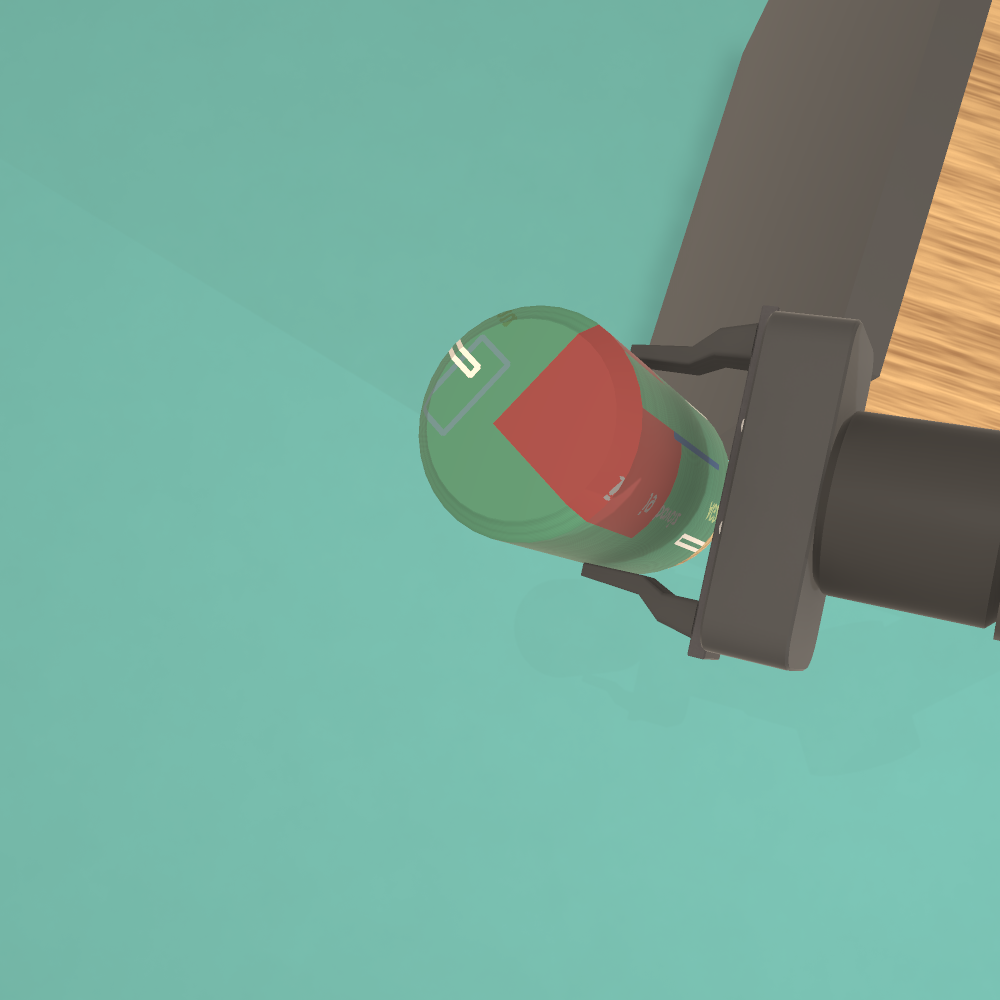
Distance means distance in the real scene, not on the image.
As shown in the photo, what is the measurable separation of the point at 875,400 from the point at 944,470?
0.416 m

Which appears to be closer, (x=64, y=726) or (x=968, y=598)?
(x=968, y=598)

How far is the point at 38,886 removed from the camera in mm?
1296

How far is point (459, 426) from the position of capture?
13.64 inches

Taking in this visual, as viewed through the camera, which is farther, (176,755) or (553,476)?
(176,755)

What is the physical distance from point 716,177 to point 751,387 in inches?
35.80

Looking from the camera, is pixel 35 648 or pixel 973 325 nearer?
pixel 973 325

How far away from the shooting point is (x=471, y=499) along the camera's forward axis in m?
0.341

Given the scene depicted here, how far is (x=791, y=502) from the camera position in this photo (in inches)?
13.67

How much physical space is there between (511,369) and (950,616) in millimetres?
153

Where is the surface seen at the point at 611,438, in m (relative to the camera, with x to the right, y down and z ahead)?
(0.032, -0.018, 0.326)

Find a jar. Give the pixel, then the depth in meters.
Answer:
(569, 445), 0.331 meters

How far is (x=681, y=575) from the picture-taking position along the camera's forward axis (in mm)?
1342

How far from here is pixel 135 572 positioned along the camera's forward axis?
52.36 inches

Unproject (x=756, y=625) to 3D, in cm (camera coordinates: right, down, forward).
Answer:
(7.9, 3.9, 34.6)

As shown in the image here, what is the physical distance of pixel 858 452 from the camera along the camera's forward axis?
1.117ft

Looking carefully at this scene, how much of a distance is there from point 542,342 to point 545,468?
0.127 ft

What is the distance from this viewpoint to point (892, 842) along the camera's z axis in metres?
1.320
